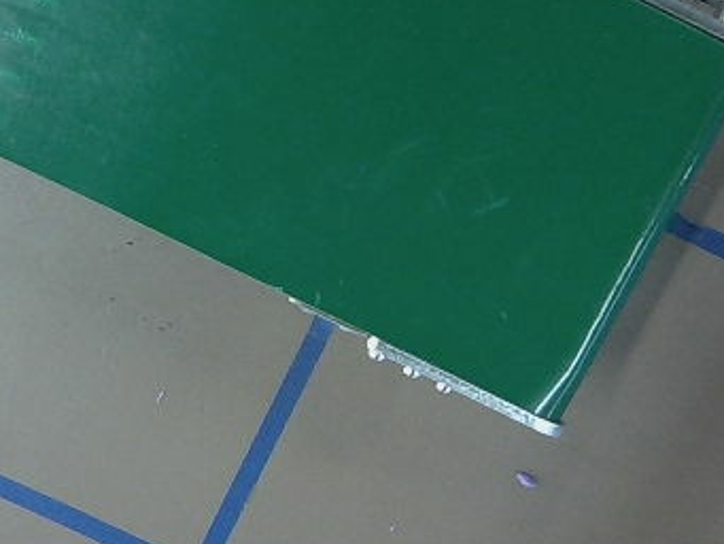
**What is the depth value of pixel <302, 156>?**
0.349 m

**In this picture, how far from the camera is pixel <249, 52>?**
0.342 m

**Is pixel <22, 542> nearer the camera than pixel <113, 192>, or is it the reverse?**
pixel <113, 192>

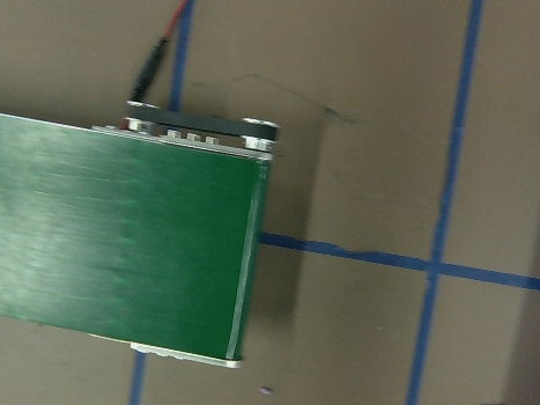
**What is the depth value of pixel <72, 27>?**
0.461 m

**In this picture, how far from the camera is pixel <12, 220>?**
0.399 m

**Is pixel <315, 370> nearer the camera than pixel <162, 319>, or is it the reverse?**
pixel <162, 319>

